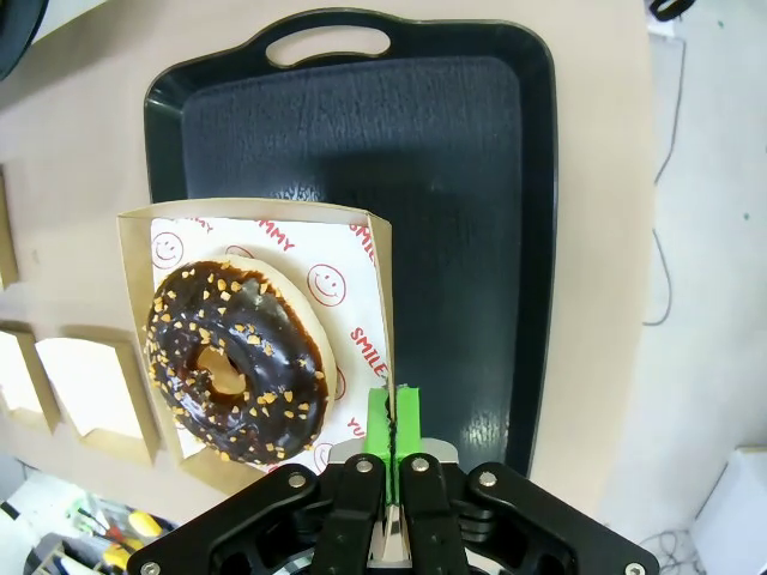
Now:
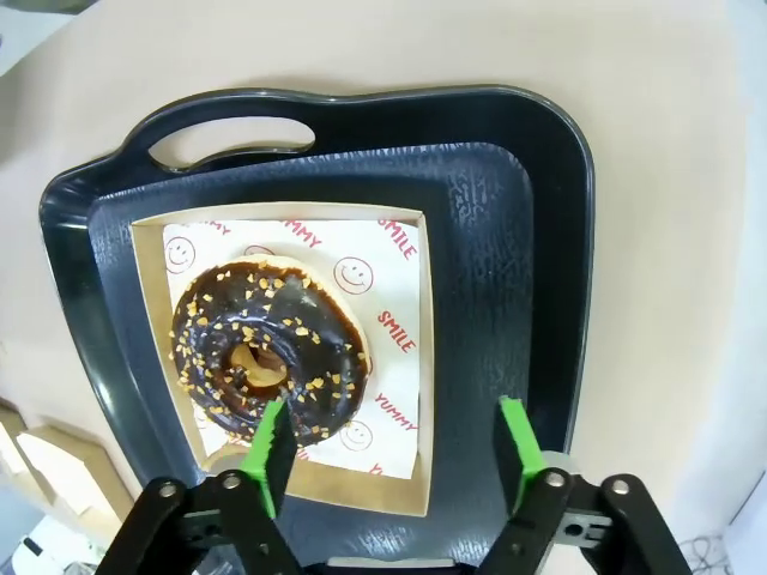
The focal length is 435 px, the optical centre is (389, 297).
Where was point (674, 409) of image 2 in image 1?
[626, 244]
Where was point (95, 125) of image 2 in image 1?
[205, 37]
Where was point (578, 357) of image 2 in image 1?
[553, 176]
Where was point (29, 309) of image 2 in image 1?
[87, 202]
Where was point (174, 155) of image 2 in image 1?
[278, 57]
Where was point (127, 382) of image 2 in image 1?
hidden
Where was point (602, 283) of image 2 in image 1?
[563, 144]
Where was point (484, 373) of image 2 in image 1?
[490, 207]
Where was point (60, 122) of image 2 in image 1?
[169, 36]
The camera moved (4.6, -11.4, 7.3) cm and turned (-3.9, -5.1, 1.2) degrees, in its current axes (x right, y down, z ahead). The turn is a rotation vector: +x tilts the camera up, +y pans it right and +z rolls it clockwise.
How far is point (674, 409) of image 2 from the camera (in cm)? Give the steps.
In image 1: (626, 244)
Lens distortion: too large to triangulate
Depth by eye: about 18.0 cm
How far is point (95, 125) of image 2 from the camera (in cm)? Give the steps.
In image 1: (205, 37)
Lens distortion: too large to triangulate
Depth by eye: about 19.0 cm
